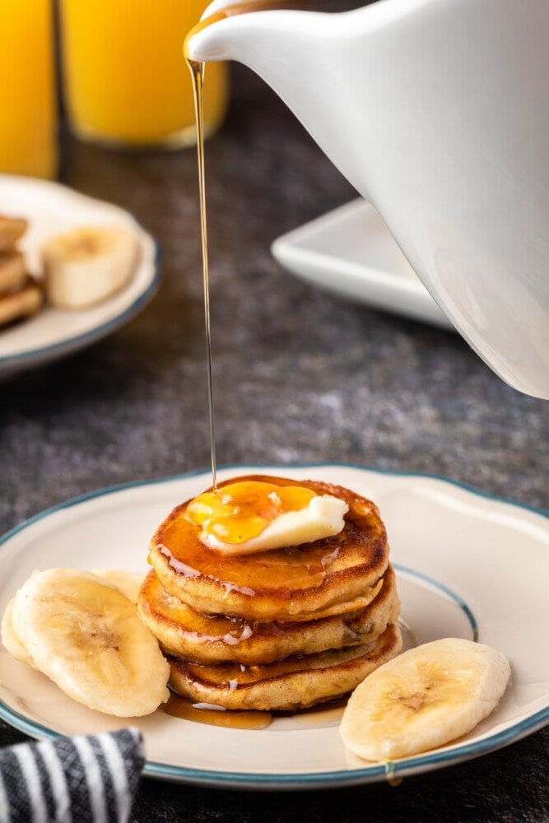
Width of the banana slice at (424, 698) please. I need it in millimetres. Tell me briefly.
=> Around 27 mm, I'd say.
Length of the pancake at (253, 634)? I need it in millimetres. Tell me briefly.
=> About 72 mm, I think.
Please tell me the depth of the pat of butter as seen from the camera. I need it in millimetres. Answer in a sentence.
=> It's 547 mm away.
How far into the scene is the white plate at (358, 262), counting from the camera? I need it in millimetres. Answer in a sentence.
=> It's about 843 mm away.
